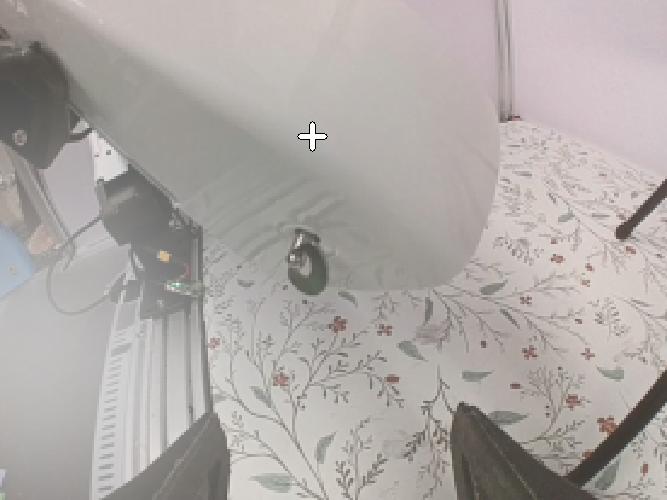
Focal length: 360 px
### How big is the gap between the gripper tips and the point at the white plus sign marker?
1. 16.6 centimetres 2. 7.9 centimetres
2

